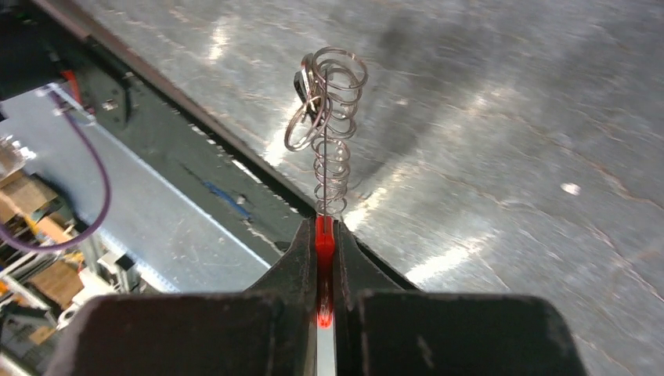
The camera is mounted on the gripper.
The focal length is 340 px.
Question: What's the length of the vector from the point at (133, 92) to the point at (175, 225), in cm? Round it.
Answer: 21 cm.

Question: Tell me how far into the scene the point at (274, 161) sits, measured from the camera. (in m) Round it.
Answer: 0.28 m.

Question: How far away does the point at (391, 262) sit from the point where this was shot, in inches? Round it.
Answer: 11 in.

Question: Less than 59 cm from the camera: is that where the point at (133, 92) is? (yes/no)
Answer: Yes.

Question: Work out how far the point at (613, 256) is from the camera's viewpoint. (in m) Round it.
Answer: 0.19 m.

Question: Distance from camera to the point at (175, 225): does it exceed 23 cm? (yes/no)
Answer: Yes.

